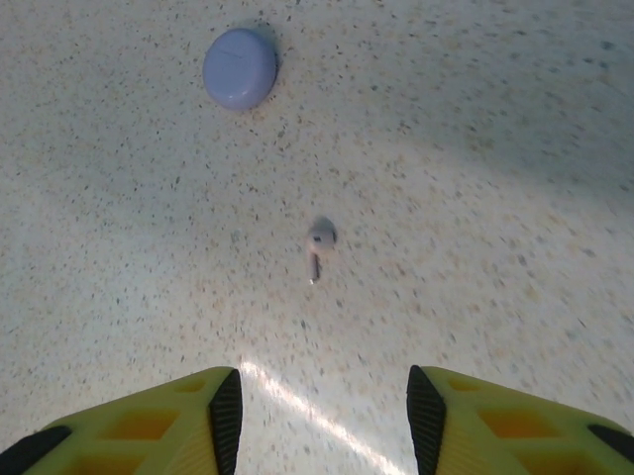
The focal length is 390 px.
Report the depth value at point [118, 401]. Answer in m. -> The camera is 0.071 m from point [118, 401].
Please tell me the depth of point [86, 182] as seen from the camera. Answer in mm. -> Its depth is about 311 mm.
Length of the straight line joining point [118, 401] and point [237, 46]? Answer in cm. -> My estimate is 22.1 cm.
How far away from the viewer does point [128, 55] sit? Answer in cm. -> Roughly 29.7 cm.
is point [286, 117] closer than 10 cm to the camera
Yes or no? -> no
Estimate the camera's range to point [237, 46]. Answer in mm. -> About 234 mm.
